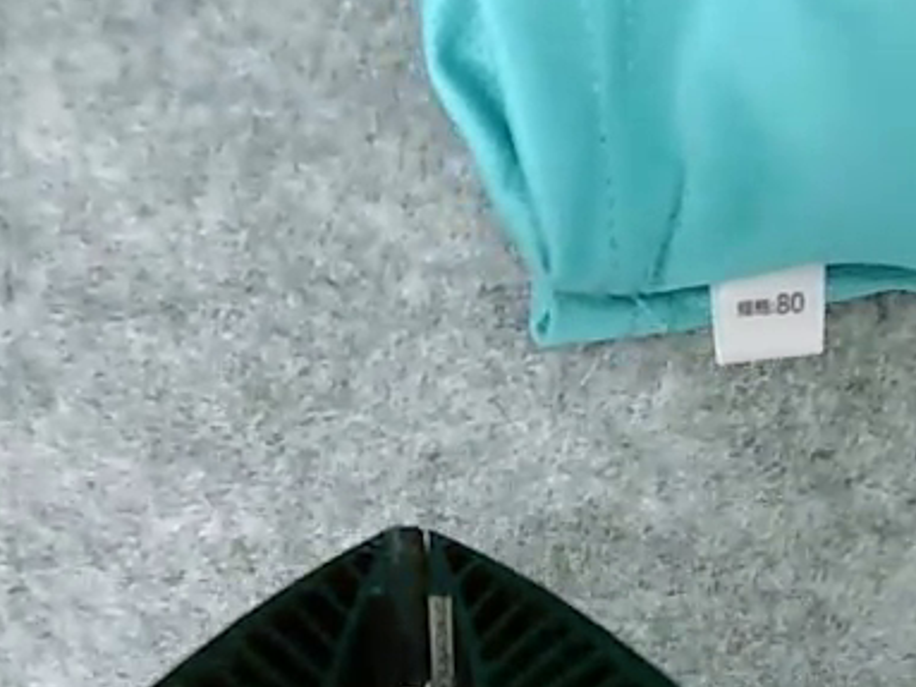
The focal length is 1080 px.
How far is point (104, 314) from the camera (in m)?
0.157
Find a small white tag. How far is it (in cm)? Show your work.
Location: (768, 317)
Endpoints: (714, 321), (823, 309)
Size in the image = √((823 - 714)² + (321 - 309)²) = 110 px
Physical size ≈ 1.5 cm
Depth = focal length · physical size / size in the image = 1080 · 1.5 / 110 = 14.7 cm
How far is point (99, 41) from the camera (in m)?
0.139
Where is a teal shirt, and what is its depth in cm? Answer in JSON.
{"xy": [902, 53], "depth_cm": 12.7}
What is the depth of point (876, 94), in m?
0.129
